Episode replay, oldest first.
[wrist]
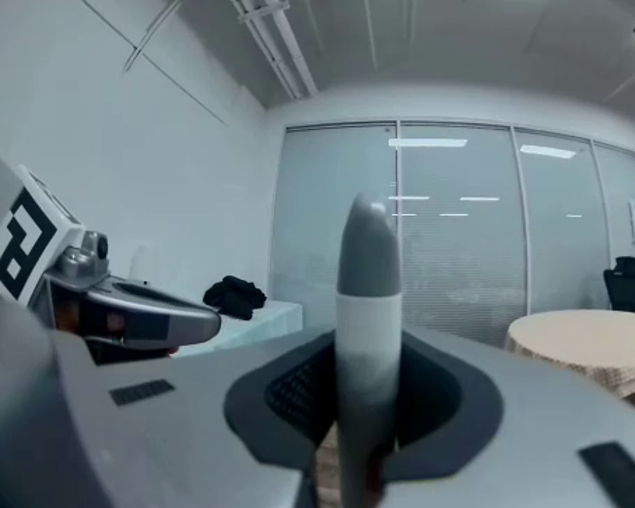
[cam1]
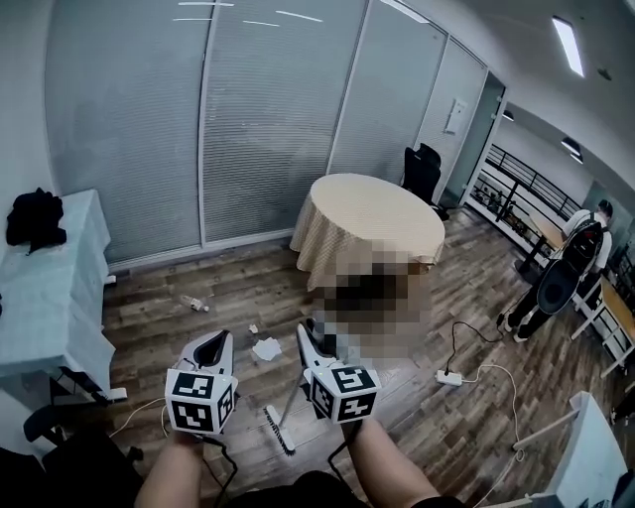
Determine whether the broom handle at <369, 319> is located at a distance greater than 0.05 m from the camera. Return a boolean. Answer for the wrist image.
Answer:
true
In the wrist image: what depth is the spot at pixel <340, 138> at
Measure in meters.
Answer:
About 1.69 m from the camera.
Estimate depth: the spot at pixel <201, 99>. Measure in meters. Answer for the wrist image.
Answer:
1.27 m or so.
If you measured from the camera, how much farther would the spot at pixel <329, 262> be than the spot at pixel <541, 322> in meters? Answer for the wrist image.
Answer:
Estimated 0.88 m.
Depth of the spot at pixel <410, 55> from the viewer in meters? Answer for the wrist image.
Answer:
Roughly 1.44 m.
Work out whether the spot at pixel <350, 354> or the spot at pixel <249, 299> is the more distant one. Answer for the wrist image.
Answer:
The spot at pixel <249, 299> is farther.
